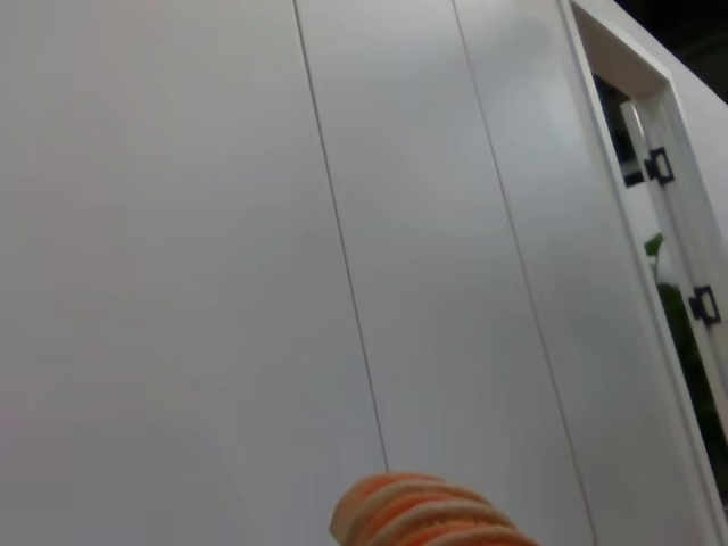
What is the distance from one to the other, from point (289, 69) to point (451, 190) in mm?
226

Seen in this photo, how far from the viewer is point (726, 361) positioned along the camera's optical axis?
1199 mm

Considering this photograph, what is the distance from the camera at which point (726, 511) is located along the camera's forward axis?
1.080 m

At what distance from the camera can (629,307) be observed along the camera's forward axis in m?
1.011

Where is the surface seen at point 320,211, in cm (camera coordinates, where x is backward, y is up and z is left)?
(-58.2, 5.5, 3.0)

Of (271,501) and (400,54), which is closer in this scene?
(271,501)

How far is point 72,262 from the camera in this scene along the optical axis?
0.424m

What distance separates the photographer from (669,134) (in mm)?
1287

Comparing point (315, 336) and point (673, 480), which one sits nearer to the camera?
point (315, 336)

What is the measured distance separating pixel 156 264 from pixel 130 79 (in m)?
0.128

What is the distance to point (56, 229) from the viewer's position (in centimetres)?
42.1

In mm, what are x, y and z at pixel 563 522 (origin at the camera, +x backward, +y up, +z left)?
(-734, -259, -217)

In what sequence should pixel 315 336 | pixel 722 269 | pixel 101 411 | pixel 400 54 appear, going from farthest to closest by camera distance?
pixel 722 269, pixel 400 54, pixel 315 336, pixel 101 411

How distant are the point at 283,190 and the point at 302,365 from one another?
14.2cm

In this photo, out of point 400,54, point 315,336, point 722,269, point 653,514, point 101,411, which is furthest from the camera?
point 722,269

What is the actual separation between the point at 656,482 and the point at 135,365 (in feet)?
2.529

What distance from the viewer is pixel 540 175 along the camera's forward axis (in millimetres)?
890

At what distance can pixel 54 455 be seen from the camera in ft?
1.283

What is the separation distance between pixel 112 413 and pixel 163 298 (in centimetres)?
8.2

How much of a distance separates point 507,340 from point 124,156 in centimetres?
44.4

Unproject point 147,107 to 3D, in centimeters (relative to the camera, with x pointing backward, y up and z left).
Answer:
(-48.3, 11.7, 14.5)

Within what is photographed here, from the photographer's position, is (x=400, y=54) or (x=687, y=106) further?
(x=687, y=106)

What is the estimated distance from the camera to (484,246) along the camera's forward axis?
748 millimetres
